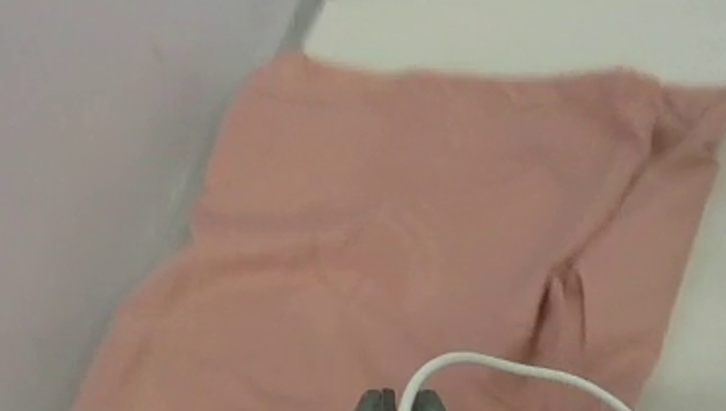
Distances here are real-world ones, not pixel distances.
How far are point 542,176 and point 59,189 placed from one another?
0.294 metres

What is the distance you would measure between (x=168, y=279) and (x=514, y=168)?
229mm

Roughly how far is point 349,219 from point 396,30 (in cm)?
19.1

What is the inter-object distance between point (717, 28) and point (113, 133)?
1.315 ft

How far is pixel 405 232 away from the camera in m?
0.519

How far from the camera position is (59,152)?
1.732ft

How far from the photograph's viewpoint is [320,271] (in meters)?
0.521

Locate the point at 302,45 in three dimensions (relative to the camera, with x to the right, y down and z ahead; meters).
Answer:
(-0.048, -0.128, 0.711)

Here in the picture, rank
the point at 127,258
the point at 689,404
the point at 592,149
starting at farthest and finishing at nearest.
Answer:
the point at 127,258, the point at 592,149, the point at 689,404

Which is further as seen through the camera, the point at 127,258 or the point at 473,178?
the point at 127,258

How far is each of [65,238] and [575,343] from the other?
31.6 cm

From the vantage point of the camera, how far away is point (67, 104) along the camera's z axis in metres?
0.533

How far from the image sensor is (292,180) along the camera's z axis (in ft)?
1.880

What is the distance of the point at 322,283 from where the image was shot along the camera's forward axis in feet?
1.690

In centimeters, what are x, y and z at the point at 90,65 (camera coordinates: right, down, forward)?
(-16.9, -8.6, 54.9)

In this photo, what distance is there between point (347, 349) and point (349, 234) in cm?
8.1

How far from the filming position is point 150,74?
596 millimetres

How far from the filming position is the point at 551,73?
1.902 ft

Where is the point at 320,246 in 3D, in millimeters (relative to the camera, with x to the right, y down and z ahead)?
(-26, 27, 531)

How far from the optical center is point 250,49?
0.690 meters

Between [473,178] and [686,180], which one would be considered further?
[473,178]

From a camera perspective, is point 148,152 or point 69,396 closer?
point 69,396

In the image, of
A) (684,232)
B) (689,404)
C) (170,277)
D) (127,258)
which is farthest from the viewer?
(127,258)
